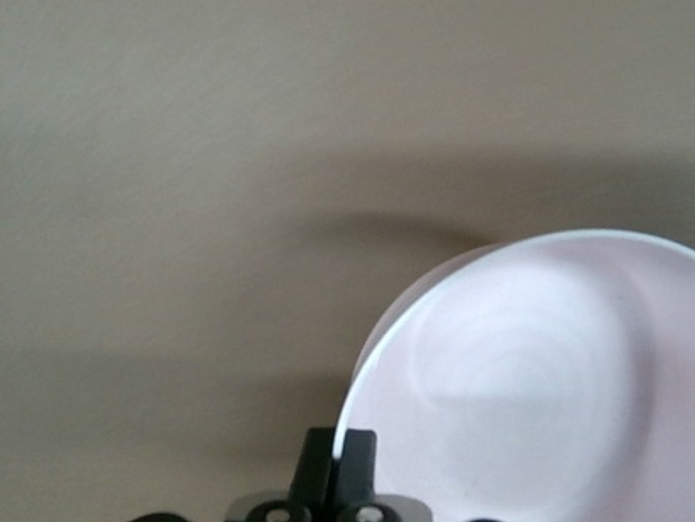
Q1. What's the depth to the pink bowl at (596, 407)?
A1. Approximately 18.6 cm

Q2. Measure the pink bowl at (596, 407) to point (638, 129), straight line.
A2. Approximately 8.5 cm

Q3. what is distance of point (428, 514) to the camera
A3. Approximately 14.3 cm

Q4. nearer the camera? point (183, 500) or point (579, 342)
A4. Point (579, 342)

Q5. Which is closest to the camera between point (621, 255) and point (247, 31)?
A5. Point (621, 255)

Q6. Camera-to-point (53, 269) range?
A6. Approximately 21.2 cm

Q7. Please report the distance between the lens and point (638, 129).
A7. Approximately 19.6 cm

